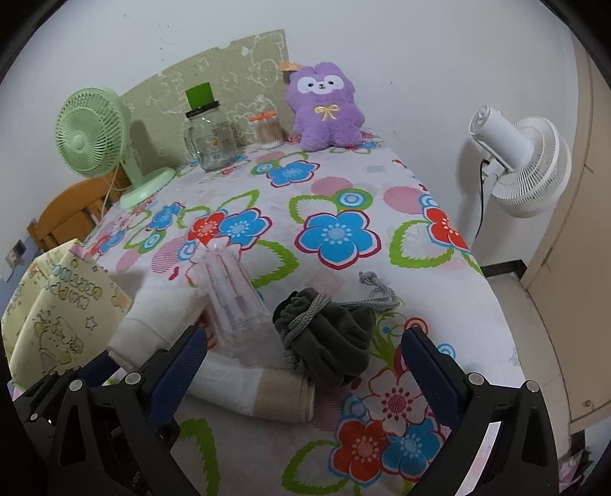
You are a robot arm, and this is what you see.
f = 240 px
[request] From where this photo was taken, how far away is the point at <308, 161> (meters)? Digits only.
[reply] 0.374
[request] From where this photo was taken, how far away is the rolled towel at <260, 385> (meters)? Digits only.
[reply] 0.125
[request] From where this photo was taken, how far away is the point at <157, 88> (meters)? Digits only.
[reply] 0.393
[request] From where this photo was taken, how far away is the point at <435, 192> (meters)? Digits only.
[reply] 0.621
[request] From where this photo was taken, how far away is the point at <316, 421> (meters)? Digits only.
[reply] 0.115
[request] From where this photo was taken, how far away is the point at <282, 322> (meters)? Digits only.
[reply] 0.130
